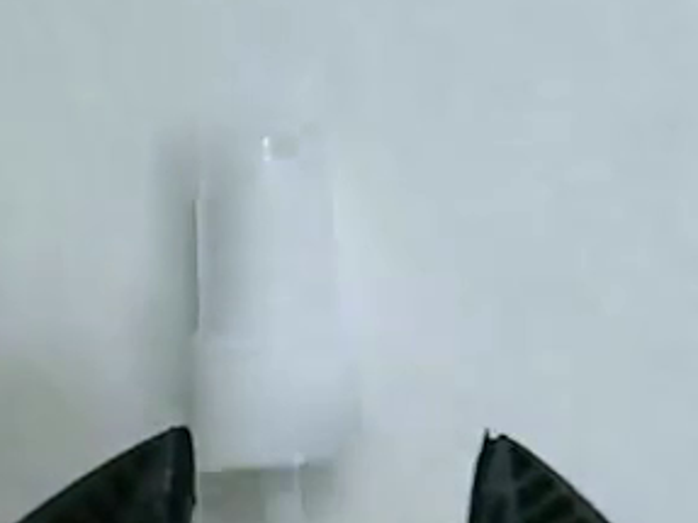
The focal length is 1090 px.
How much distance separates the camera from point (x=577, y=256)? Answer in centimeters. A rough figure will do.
Approximately 16 centimeters.
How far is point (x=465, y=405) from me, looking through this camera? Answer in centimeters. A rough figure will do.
Approximately 16 centimeters.
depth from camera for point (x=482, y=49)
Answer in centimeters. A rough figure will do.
Approximately 17 centimeters.
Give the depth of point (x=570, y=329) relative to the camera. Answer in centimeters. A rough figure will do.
Approximately 16 centimeters.
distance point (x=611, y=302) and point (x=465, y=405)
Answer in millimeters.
Approximately 26 millimeters.
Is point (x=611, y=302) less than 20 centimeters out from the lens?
Yes.
